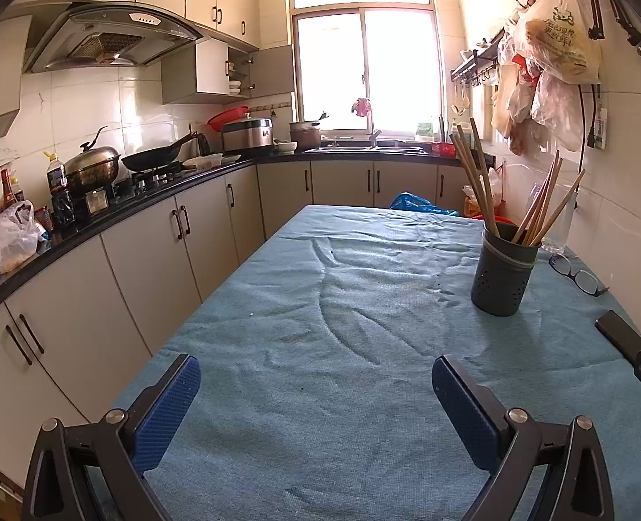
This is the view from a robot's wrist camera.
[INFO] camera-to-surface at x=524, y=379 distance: 20.0 cm
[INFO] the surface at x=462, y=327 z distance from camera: 28.1 cm
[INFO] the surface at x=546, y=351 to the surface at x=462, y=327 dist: 11.7 cm
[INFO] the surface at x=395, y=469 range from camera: 14.6 cm
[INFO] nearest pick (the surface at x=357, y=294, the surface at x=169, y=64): the surface at x=357, y=294
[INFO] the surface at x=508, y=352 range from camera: 23.6 cm
